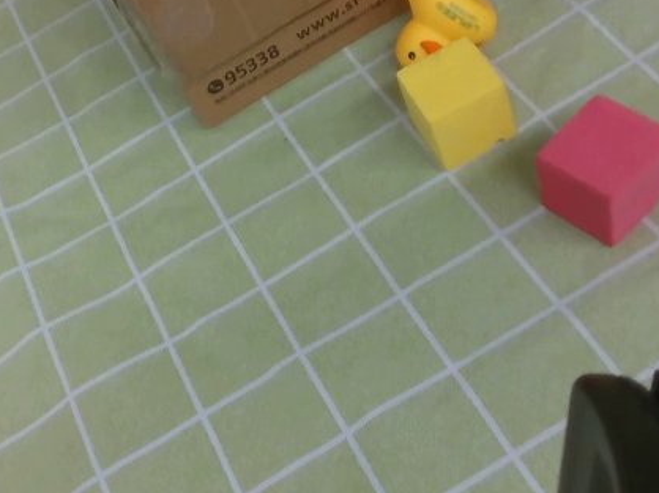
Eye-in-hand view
If the items were listed from top to bottom as they appear in the image, would the yellow duck toy come after the yellow block @ 454,92?
Answer:
no
One person says the red block @ 609,166 is left of the yellow duck toy in the camera view; another says right. Which word did the mistaken person use: right or left?
Answer:
left
Would a gripper entering from the left border of the photo reach the red block @ 609,166 sooner than one entering from the right border?
Answer:
no
